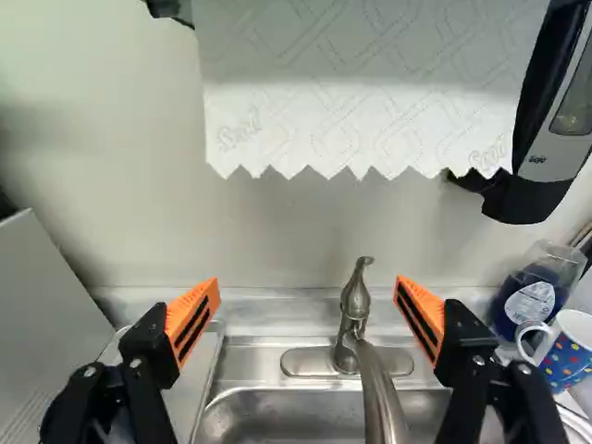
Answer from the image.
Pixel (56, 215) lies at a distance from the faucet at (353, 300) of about 0.55m.
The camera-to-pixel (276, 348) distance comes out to 0.47m.
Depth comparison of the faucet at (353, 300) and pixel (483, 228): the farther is pixel (483, 228).
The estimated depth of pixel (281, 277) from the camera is 0.47m.
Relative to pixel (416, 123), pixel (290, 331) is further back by 0.37m.
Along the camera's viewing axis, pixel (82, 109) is 0.31m out.
